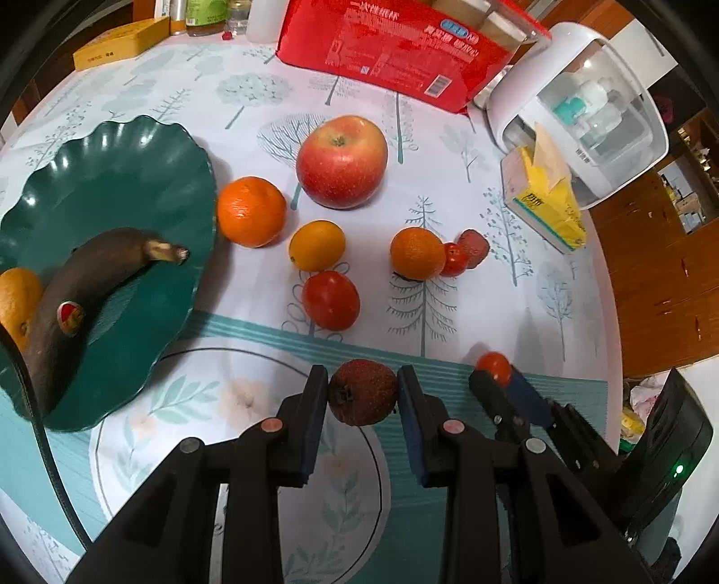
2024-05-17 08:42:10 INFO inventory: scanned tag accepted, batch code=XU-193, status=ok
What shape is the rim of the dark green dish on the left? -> It is rounded with a wavy, scalloped edge.
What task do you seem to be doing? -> Picking up fruit from a table
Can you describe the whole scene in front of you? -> I'm looking down at a table covered with a pale cloth printed with trees and a teal band. An apple, some orange citrus fruits, tomatoes and a brown round fruit between my gripper's jaws are in view, with a dark banana and another orange fruit in a green dish on the left. Along the far side there are a red package, a yellow tissue pack and a white container with a clear front.
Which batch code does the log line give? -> XU-193
Looking at this photo, what's the depth of pixel <155, 409>? -> 122 millimeters
I'd like to know the distance between the larger tomato at <331, 299> and the small dried-looking fruit at <363, 392>. -> 59 millimeters
I'm wondering how far the tree-print tablecloth at <516, 314> is from the mandarin at <251, 210>. -> 247 millimeters
